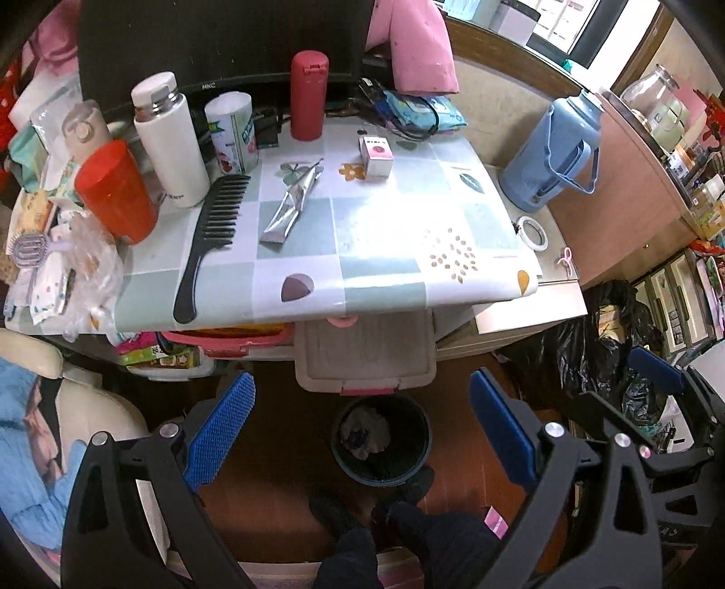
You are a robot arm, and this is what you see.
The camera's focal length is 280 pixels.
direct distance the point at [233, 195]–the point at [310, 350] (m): 0.293
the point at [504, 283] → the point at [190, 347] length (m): 0.738
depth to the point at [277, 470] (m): 0.819
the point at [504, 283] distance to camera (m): 0.360
